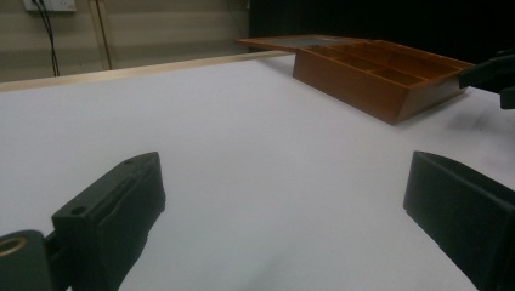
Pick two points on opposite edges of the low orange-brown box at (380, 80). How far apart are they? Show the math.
Physical size ≈ 24.9 cm
Edge pixels: (296, 58), (447, 98)
Size in pixels = √((447 - 296)² + (98 - 58)²) = 156 px
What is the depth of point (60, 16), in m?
1.131
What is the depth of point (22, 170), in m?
0.212
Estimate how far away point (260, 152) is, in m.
0.265
